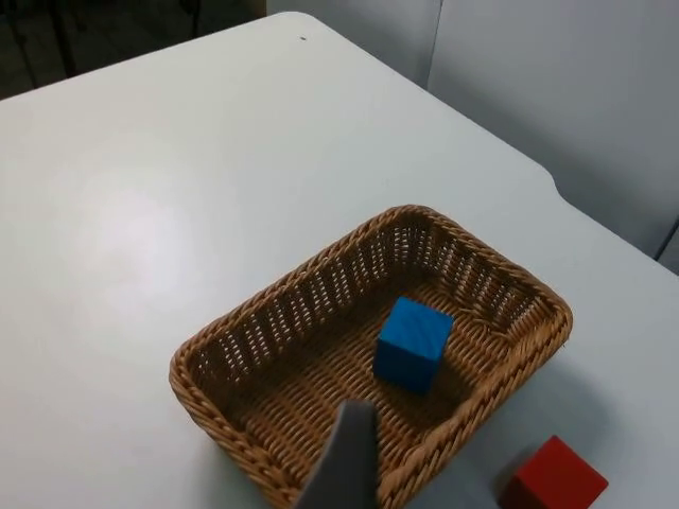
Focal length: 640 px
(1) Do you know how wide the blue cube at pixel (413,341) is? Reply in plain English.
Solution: Around 0.053 m, I'd say.
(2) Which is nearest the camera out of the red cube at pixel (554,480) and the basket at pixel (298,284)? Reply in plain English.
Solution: It looks like the red cube is nearer.
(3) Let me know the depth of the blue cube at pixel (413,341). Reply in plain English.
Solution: Approximately 0.509 m.
